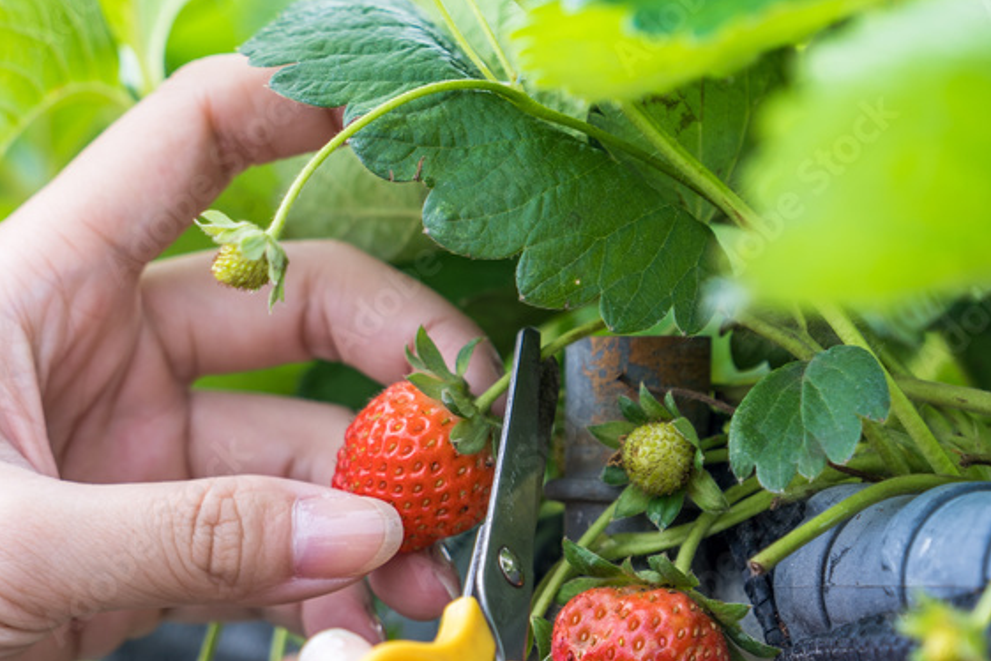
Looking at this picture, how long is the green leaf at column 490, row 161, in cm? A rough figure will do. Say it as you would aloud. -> Eight centimetres.
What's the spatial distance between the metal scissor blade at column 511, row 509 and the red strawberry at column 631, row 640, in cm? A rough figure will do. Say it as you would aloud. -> Three centimetres.
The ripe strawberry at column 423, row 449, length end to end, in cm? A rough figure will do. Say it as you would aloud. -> Four centimetres.
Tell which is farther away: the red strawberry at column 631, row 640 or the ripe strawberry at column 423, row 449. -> The ripe strawberry.
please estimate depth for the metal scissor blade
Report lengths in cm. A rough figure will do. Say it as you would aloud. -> Twenty-four centimetres.
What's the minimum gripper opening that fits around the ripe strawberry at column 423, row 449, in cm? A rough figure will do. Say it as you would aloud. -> Three centimetres.
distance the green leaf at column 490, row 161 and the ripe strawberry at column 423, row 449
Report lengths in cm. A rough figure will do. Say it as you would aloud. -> Five centimetres.
